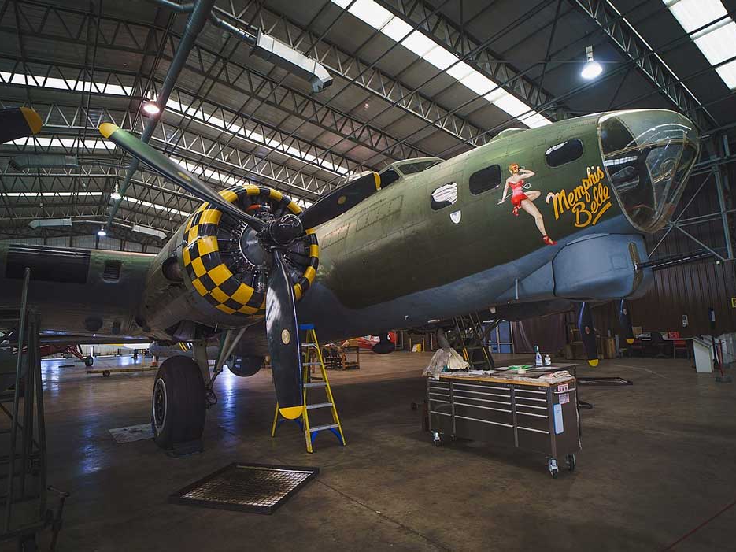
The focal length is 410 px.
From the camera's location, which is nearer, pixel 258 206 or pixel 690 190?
pixel 258 206

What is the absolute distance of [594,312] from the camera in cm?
2502

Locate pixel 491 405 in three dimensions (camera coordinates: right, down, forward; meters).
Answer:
(1.50, 1.58, 4.98)

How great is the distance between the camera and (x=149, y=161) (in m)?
4.68

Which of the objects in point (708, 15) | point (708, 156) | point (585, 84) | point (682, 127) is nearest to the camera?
point (682, 127)

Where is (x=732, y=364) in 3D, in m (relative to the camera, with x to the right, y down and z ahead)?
(14.10, 3.41, 15.90)

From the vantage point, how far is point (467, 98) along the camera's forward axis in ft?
56.1

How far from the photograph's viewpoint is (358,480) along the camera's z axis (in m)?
4.34

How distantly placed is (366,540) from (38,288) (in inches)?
240

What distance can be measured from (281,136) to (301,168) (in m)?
3.28

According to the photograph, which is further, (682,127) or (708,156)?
(708,156)

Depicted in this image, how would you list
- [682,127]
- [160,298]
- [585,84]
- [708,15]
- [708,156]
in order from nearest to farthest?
[682,127], [160,298], [708,15], [585,84], [708,156]

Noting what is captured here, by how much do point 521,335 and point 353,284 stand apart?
21.9 metres

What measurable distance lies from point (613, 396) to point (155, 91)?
1951cm

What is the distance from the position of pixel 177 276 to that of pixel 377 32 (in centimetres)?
1174

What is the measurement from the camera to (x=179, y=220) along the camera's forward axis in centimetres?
3761

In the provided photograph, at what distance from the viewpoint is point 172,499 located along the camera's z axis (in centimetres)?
394

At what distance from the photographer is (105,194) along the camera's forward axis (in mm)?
33398

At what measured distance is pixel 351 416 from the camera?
7901 millimetres

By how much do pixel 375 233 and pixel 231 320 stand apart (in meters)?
2.48

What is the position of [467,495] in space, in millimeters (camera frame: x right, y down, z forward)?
(932, 2048, 3821)

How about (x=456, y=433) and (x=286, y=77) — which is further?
(x=286, y=77)

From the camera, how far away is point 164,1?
10156 millimetres
